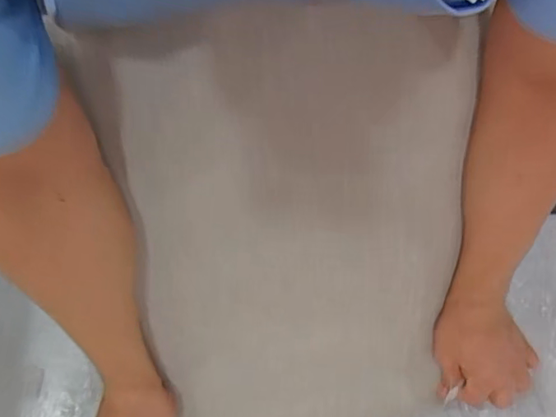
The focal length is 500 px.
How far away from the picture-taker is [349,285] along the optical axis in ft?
1.63

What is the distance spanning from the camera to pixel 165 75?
40.3cm

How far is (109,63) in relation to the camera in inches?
15.63

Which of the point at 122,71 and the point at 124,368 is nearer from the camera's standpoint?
the point at 122,71

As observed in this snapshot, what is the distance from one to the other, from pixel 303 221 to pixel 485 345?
0.23 m

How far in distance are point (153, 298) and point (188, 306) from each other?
0.03m

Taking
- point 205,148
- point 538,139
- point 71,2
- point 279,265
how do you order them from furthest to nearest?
point 279,265, point 205,148, point 538,139, point 71,2

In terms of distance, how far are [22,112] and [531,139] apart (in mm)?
346

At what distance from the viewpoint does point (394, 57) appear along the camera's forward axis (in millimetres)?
403

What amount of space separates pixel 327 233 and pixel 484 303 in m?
0.17

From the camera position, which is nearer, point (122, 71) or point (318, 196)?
point (122, 71)

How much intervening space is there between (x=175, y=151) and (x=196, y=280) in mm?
124

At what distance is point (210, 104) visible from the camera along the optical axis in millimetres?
413

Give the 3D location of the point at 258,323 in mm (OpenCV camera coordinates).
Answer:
(-19, 117, 495)

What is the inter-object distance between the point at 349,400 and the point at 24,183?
380 mm

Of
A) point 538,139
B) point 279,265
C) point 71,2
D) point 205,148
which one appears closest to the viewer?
point 71,2

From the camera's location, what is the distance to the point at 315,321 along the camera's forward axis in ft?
1.65

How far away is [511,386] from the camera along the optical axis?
0.50 meters

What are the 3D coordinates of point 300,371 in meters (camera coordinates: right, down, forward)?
(0.024, 0.173, 0.512)

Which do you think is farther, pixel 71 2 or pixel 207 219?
pixel 207 219

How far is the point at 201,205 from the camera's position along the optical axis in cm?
44.8

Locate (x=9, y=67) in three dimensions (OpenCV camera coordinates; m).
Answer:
(-0.137, -0.071, 0.276)

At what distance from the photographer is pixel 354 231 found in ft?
1.55
